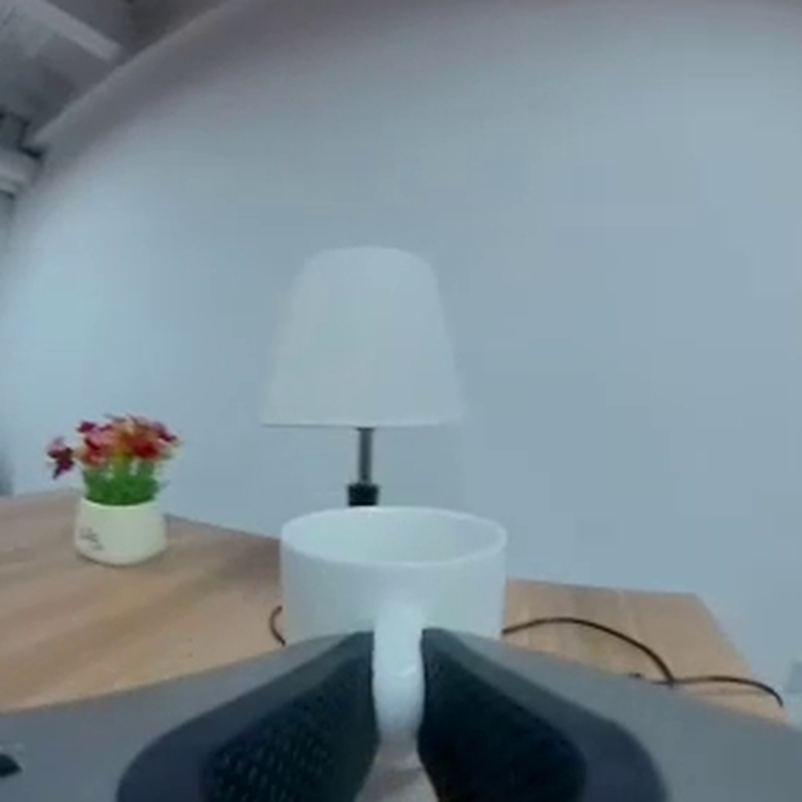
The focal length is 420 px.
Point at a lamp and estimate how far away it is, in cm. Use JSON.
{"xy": [364, 350], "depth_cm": 34.7}
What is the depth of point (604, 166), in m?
0.567
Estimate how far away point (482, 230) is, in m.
0.643
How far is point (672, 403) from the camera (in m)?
0.526
